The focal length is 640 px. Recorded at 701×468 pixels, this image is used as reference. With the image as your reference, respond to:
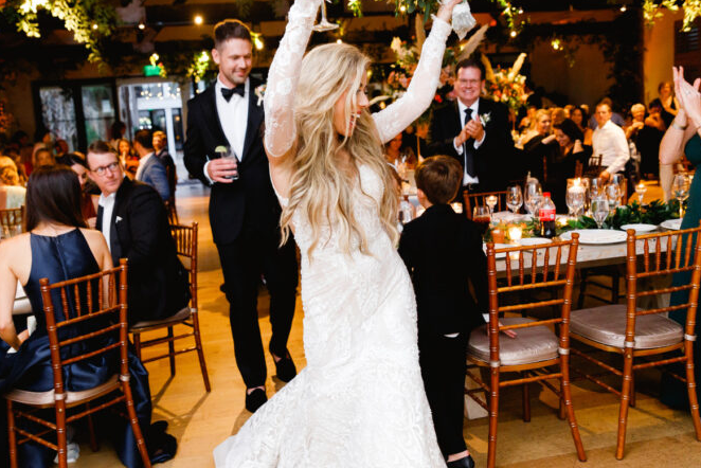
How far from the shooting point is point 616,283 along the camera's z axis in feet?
14.1

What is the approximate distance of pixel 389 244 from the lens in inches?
86.2

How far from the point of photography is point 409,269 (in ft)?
8.96

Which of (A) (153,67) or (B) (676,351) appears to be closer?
(B) (676,351)

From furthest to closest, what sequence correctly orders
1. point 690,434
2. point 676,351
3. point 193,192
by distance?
1. point 193,192
2. point 676,351
3. point 690,434

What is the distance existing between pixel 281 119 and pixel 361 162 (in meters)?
0.39

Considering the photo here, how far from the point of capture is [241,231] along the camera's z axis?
3142 mm

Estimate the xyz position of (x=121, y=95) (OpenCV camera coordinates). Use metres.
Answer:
(-5.72, -3.45, 15.57)

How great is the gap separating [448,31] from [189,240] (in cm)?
232

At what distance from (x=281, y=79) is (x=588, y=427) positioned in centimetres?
234

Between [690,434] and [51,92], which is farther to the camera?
[51,92]

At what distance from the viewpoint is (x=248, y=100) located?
10.0 ft

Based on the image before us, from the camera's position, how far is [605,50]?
45.7 feet

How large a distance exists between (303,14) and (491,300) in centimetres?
142

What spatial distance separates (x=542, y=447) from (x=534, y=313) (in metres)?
1.47

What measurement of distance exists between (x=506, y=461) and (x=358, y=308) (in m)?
1.22

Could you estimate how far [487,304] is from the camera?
116 inches

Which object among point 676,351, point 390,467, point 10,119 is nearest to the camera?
point 390,467

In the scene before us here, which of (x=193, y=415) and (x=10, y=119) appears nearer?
(x=193, y=415)

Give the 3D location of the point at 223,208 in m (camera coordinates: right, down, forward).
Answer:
(-0.63, -0.13, 3.13)

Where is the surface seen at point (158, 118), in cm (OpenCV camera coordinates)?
(-504, -304, 1641)

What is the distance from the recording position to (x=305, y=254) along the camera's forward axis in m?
2.15

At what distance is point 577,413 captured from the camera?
10.8ft
